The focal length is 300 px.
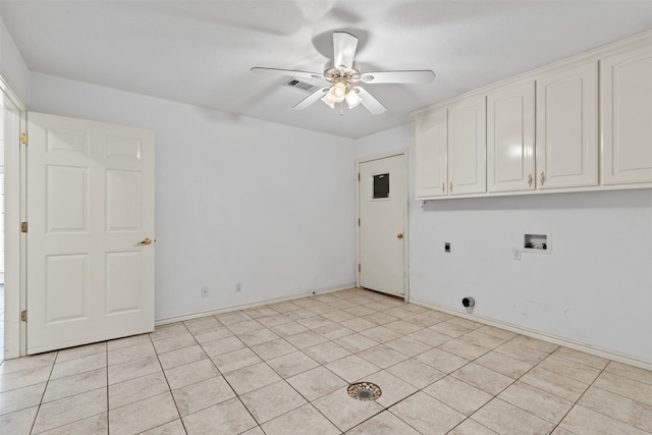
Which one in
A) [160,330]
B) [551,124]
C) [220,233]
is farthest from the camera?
[220,233]

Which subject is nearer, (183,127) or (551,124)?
(551,124)

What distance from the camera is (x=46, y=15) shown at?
2.00 m

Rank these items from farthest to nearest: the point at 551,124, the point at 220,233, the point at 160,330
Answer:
1. the point at 220,233
2. the point at 160,330
3. the point at 551,124

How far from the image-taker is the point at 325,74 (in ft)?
7.48

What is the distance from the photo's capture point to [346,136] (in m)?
4.84

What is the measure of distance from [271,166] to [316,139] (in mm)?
903

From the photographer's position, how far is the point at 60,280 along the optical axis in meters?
2.70

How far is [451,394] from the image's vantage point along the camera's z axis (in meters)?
2.03

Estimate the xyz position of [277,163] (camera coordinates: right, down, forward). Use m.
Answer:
(-0.67, -0.75, 4.21)

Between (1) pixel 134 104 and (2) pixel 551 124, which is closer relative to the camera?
(2) pixel 551 124

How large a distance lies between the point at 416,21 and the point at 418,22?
0.02 meters

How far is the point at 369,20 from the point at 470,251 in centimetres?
266

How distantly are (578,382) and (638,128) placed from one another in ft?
6.23

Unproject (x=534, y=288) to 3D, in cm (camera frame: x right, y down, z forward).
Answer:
(205, 70, 298)

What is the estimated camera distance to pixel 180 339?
9.63 feet

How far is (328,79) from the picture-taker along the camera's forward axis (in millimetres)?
2312

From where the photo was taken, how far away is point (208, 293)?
364 centimetres

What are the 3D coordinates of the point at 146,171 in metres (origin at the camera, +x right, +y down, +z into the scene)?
(-1.82, -0.46, 3.07)

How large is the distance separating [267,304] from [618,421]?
11.2 ft

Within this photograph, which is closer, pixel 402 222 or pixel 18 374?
pixel 18 374

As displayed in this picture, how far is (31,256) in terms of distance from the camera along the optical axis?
258 cm

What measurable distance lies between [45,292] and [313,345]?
2385mm
